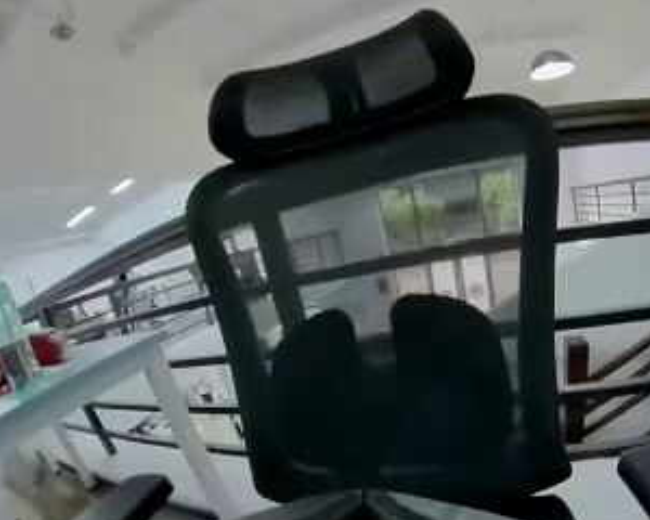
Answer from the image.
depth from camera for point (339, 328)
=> around 0.410m
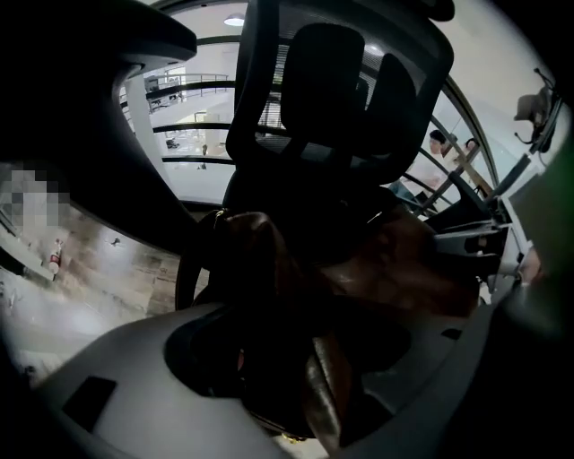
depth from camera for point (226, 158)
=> around 0.586m
